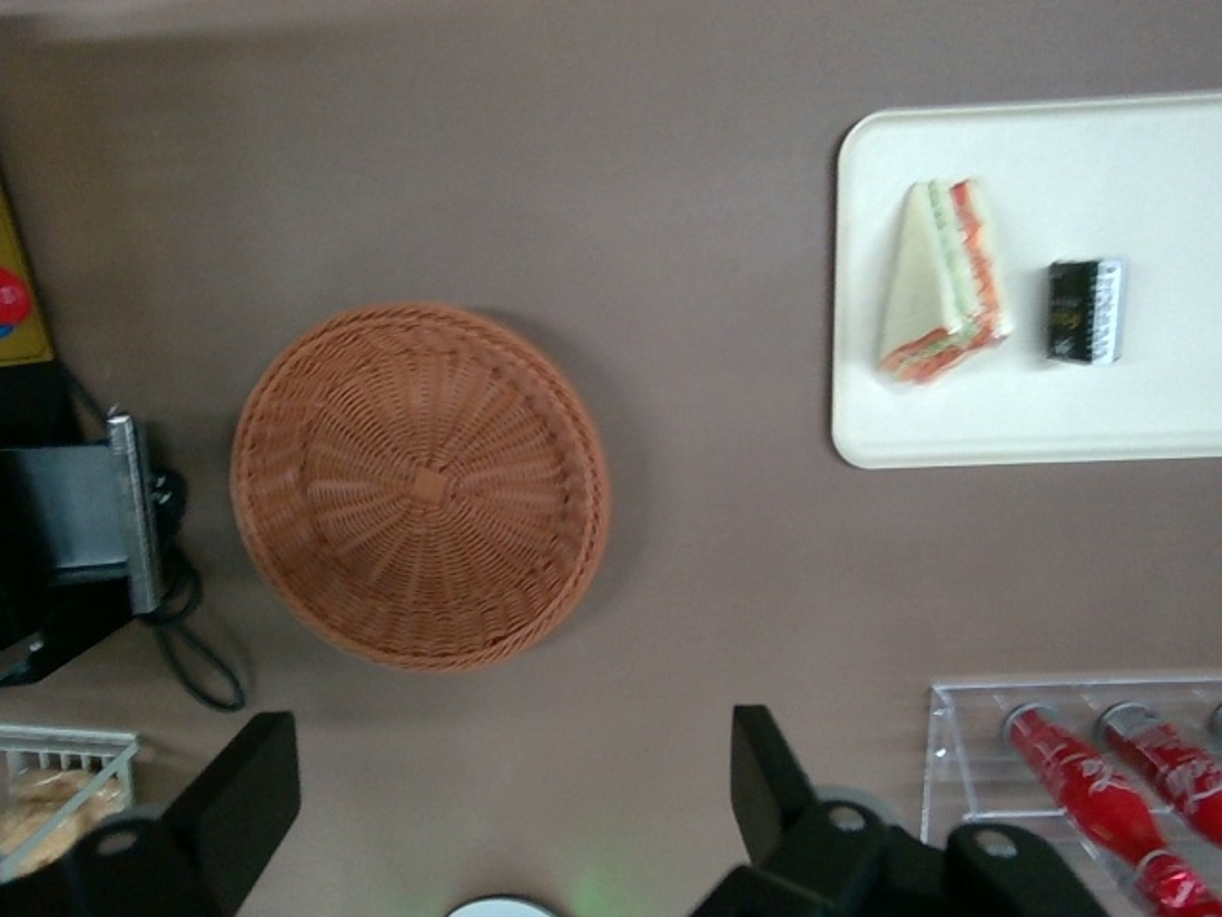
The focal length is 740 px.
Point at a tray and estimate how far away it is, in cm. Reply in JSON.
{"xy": [1032, 411], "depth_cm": 58.6}
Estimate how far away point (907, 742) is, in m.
0.66
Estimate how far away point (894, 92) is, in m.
0.54
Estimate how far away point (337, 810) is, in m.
0.70
